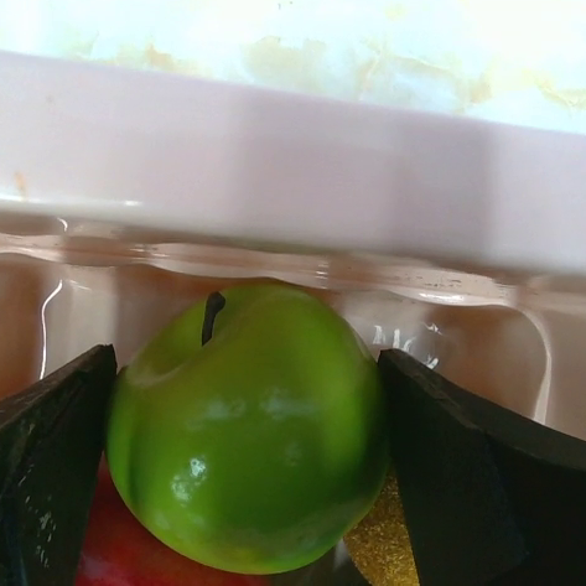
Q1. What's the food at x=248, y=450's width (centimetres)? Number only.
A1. 6.8

